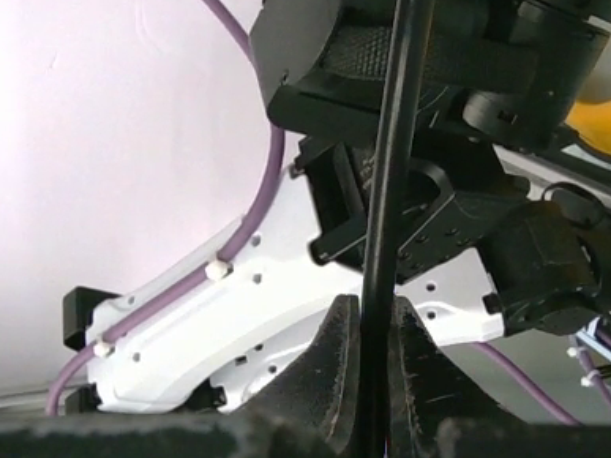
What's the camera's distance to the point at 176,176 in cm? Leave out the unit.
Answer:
64.0
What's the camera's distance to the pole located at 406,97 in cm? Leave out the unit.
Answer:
10.1
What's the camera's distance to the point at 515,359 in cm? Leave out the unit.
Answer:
60.7
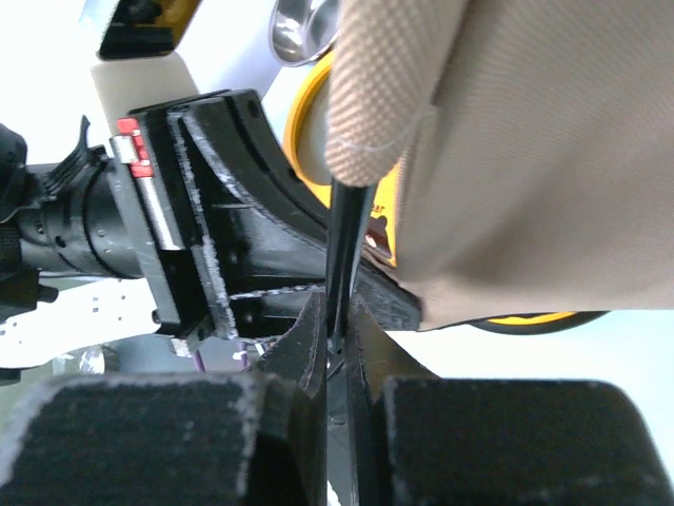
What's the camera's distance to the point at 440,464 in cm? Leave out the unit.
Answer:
3.0
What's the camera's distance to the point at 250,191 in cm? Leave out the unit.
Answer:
15.3
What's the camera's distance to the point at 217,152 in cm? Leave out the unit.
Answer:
14.6
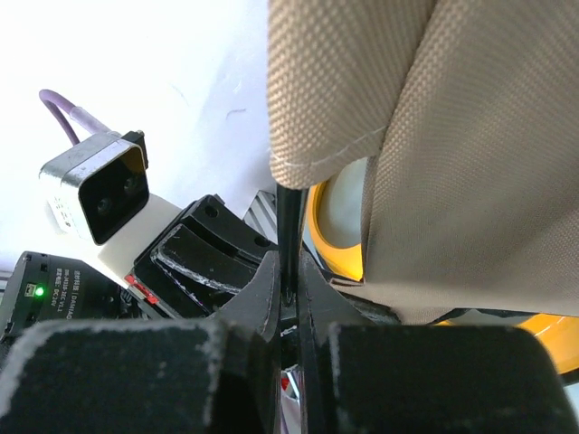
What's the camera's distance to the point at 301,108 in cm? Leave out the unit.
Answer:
6.6
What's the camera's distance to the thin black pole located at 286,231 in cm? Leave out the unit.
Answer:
9.0
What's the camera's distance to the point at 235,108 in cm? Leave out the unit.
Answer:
58.6
